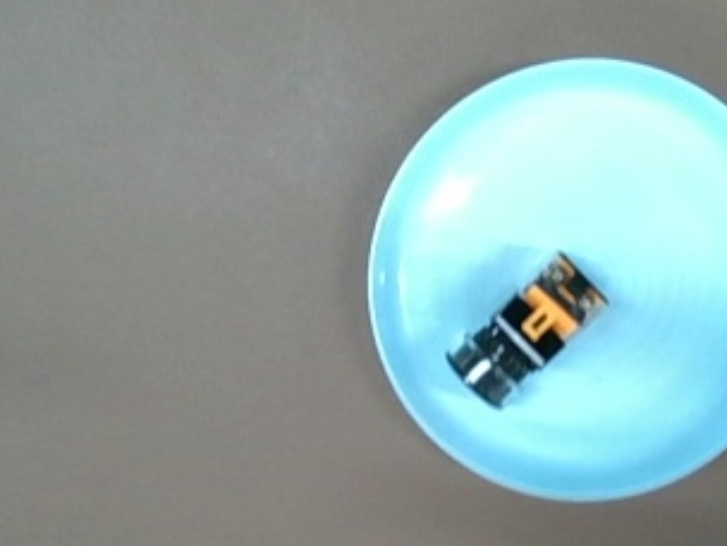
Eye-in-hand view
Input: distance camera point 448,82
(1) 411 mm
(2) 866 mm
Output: (1) 411 mm
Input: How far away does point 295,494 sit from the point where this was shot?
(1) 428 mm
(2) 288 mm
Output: (1) 428 mm
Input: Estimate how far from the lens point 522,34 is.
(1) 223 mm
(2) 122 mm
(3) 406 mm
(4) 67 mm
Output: (3) 406 mm
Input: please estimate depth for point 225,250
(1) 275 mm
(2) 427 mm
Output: (2) 427 mm
